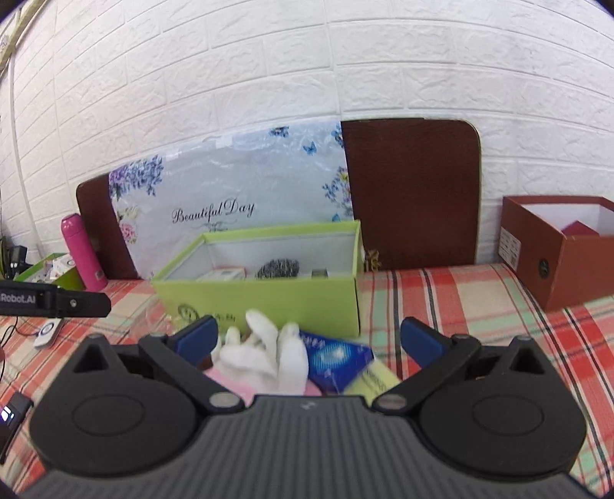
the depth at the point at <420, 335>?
About 4.1 inches.
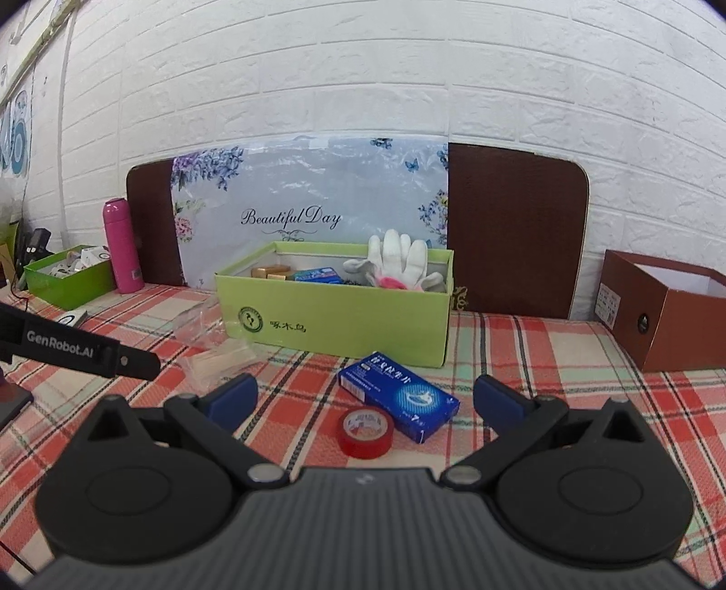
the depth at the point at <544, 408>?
About 3.1 inches.
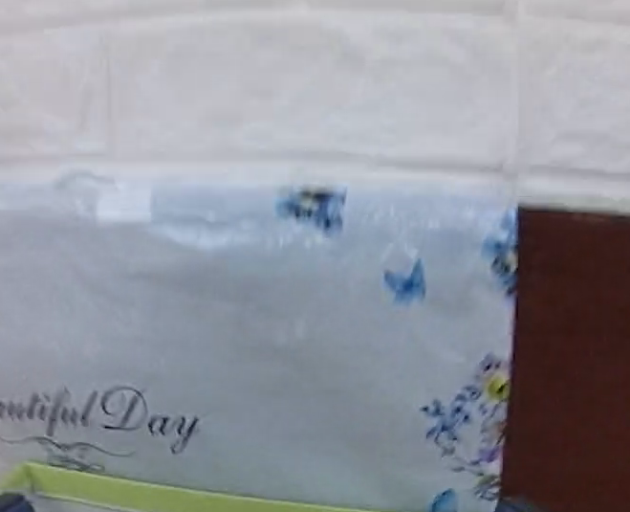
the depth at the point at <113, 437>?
About 14.5 inches.
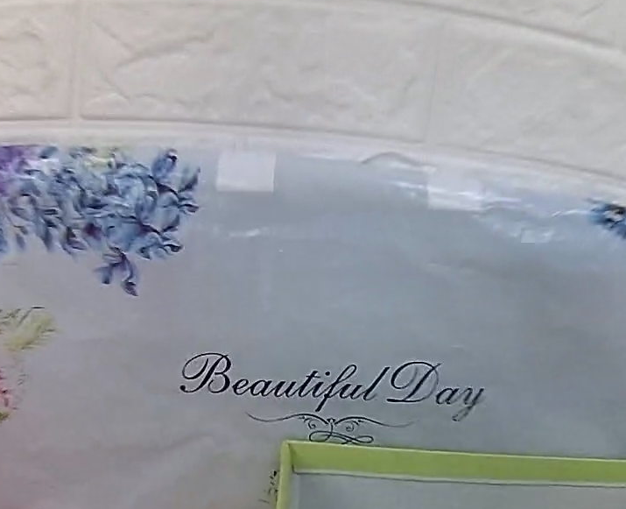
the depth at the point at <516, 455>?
About 14.2 inches.
